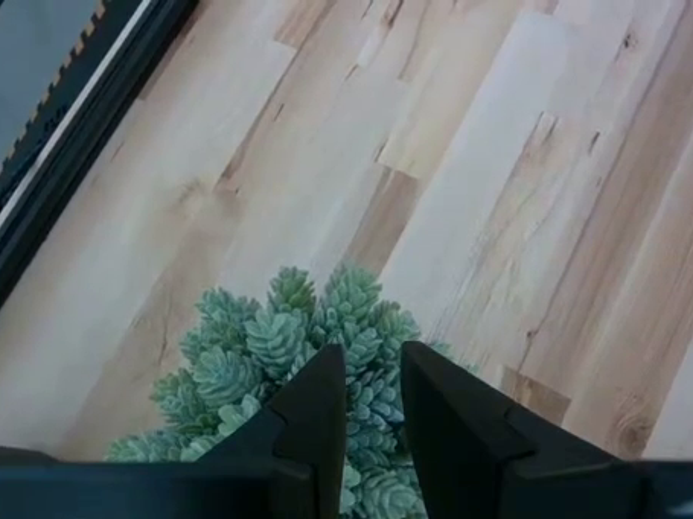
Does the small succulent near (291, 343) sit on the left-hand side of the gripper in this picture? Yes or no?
Yes

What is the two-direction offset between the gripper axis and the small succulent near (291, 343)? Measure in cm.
2.3 centimetres left / 2.7 centimetres down

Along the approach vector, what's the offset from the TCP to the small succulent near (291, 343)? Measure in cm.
~6.4 centimetres

